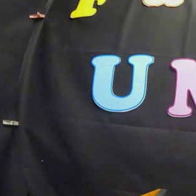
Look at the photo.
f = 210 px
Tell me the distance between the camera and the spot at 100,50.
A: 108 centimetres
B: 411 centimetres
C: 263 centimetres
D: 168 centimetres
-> A
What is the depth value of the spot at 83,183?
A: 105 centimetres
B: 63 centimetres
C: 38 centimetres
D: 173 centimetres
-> A
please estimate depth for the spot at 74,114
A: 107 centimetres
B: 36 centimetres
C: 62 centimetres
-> A
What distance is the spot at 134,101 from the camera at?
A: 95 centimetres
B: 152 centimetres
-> A
